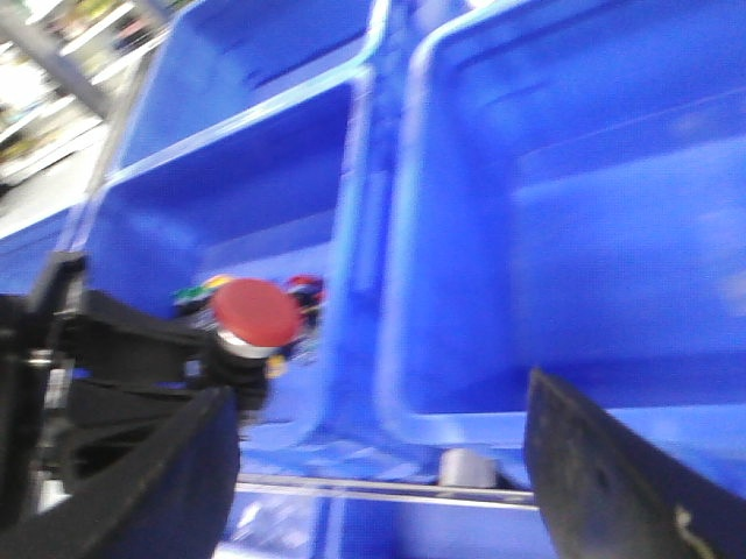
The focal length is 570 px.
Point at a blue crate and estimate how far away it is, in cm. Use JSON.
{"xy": [568, 227], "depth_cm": 49.5}
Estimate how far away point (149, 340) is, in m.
0.264
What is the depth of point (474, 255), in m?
0.438
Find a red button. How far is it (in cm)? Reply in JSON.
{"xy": [254, 309], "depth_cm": 23.8}
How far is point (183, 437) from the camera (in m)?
0.091
